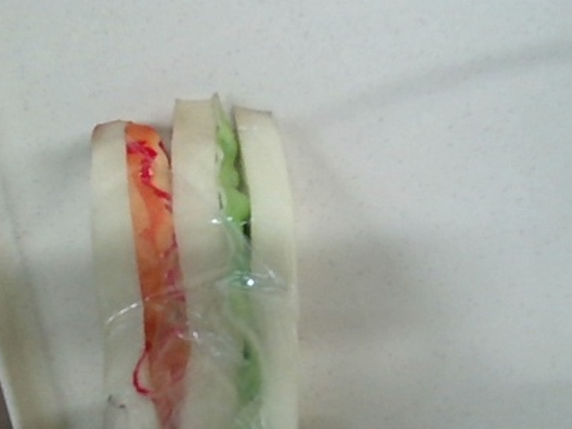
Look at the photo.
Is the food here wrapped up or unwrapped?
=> It looks wrapped up.
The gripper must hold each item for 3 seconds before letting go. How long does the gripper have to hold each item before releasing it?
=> It has to hold each item for 3 seconds.
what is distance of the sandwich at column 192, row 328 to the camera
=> 0.118 m.
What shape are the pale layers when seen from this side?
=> They look like long, narrow strips.
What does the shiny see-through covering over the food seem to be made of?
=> It seems to be made of thin clear plastic.
